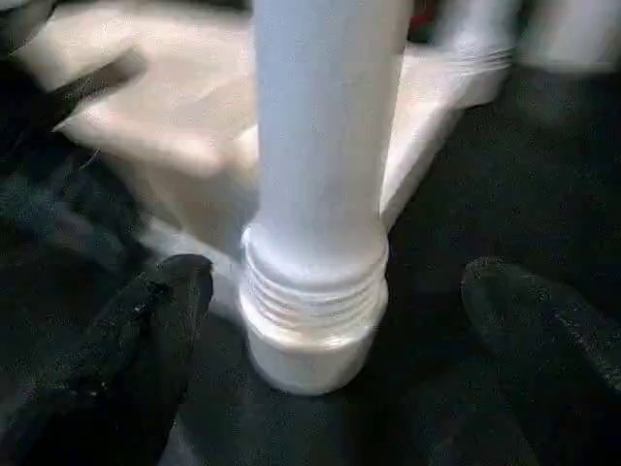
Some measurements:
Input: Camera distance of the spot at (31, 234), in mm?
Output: 220 millimetres
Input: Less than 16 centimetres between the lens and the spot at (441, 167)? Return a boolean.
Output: false
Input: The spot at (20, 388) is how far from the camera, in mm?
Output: 154 millimetres
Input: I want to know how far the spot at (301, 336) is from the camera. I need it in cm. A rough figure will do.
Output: 13 centimetres
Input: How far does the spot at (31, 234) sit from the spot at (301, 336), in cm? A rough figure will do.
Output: 19 centimetres
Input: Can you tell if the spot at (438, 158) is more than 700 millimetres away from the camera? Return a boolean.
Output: false
